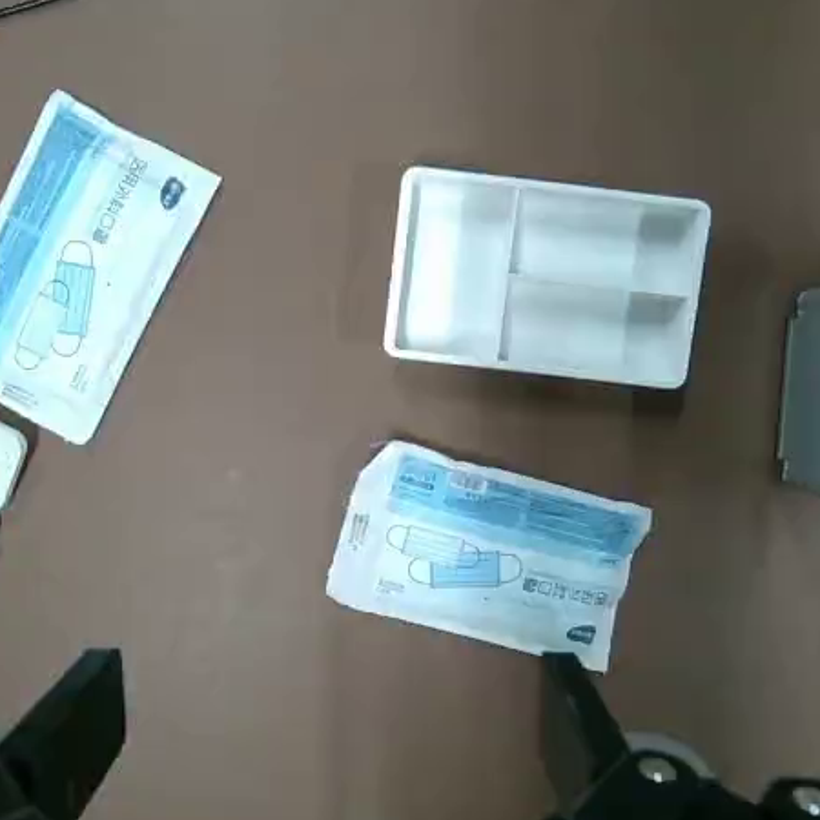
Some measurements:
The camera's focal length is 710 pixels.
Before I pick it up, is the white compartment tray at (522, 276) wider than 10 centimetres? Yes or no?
yes
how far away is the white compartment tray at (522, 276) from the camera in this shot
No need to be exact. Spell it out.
fifty-six centimetres
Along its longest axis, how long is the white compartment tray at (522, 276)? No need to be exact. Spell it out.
twenty-four centimetres
